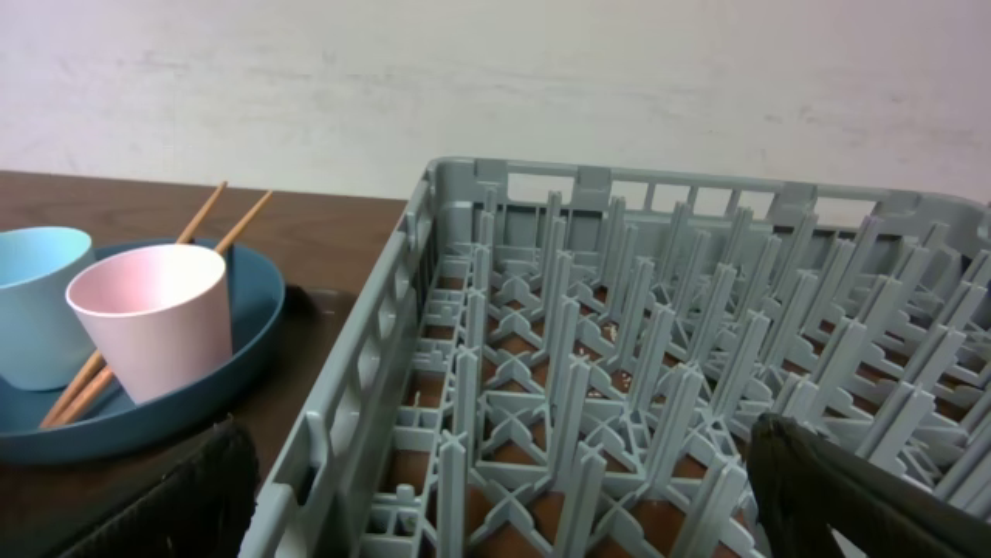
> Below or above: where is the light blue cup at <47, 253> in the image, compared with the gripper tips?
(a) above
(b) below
a
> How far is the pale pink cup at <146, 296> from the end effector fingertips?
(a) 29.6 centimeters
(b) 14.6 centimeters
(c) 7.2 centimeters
a
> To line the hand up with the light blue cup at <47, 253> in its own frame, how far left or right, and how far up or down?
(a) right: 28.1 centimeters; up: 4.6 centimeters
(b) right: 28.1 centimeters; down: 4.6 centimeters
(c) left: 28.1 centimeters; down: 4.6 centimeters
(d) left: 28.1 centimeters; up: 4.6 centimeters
c
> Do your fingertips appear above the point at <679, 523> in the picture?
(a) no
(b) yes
b
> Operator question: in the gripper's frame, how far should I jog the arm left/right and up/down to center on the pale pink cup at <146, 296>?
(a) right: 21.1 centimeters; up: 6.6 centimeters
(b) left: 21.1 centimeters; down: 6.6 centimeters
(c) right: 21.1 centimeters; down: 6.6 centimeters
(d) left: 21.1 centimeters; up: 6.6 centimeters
b
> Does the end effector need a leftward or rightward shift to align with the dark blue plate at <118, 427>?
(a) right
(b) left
b
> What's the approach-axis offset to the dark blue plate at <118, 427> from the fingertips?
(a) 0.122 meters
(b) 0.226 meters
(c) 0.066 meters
a
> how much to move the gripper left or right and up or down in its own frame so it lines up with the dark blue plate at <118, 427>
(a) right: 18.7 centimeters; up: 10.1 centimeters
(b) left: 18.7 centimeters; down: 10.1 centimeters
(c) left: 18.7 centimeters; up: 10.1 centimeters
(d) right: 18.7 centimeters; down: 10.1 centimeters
b
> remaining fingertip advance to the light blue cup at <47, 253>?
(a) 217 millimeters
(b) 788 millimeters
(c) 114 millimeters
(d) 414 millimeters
a
